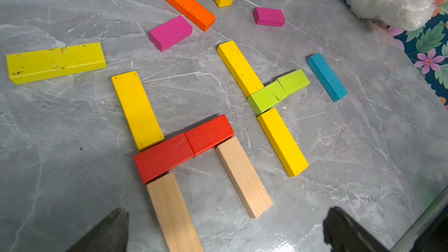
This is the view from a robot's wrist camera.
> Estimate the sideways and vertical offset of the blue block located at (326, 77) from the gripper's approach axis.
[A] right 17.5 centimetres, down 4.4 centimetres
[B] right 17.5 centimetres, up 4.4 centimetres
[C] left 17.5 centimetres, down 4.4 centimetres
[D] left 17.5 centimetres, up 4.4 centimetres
[A] right 17.5 centimetres, down 4.4 centimetres
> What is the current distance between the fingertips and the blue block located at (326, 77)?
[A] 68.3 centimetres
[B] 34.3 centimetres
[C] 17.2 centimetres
[B] 34.3 centimetres
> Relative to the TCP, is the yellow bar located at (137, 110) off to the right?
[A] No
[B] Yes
[A] No
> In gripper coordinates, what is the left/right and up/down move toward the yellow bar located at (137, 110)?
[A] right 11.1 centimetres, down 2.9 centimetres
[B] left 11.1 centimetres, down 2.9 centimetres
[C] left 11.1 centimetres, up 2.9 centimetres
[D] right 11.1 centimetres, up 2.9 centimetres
[B] left 11.1 centimetres, down 2.9 centimetres
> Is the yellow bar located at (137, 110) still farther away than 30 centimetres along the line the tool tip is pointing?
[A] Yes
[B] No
[B] No
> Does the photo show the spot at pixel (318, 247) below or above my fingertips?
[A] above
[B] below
[B] below
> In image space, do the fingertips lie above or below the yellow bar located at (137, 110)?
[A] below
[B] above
[A] below
